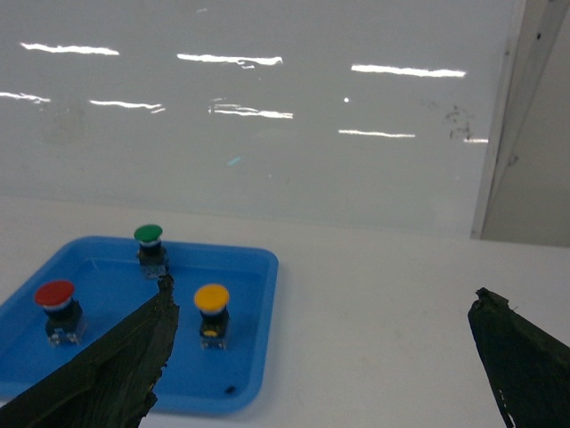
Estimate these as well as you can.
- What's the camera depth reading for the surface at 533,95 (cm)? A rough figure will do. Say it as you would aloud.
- fifty-nine centimetres
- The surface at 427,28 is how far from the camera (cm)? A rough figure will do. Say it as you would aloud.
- sixty centimetres
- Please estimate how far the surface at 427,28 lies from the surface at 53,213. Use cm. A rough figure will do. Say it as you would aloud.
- seventy-five centimetres
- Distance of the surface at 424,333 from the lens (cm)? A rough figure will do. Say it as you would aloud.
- forty-six centimetres
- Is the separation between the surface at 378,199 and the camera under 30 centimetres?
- nope
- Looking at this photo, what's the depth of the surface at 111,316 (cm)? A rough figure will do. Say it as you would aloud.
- forty-six centimetres
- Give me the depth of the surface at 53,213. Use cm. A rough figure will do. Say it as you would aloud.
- sixty-seven centimetres
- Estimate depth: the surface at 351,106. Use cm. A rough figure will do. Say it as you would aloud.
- sixty-four centimetres
